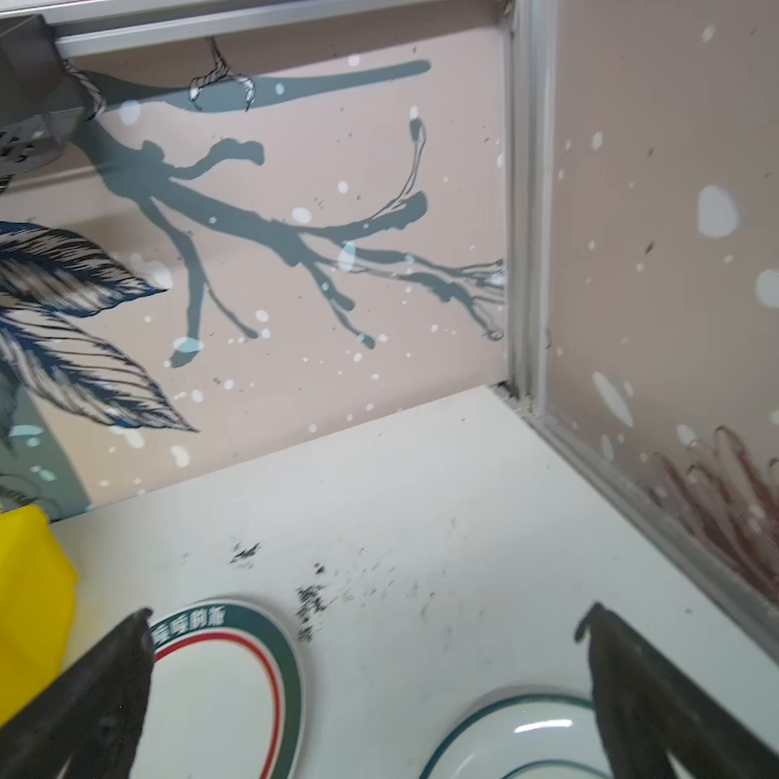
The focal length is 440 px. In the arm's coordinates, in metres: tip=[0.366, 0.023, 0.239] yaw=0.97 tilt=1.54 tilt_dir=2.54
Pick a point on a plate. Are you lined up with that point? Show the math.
Plate: pixel (224, 718)
Where the gripper would land if lowered straight down: below the picture
Error right in the picture ~ -0.140 m
Error up in the picture ~ 0.107 m
Picture right, in the arm's axes = (cos(yaw), sin(yaw)) = (cos(0.97), sin(0.97)) = (0.565, 0.825)
Picture up, in the arm's axes = (-sin(yaw), cos(yaw)) = (-0.825, 0.565)
Move = error right * picture right + error up * picture up = -0.140 * (0.565, 0.825) + 0.107 * (-0.825, 0.565) = (-0.167, -0.055) m
Target = tip + move = (0.366, 0.023) + (-0.167, -0.055) = (0.199, -0.032) m
Length of the move = sqrt((-0.167)**2 + (-0.055)**2) = 0.176 m
Lined up (within 0.02 m)? 0.176 >= 0.02, so no
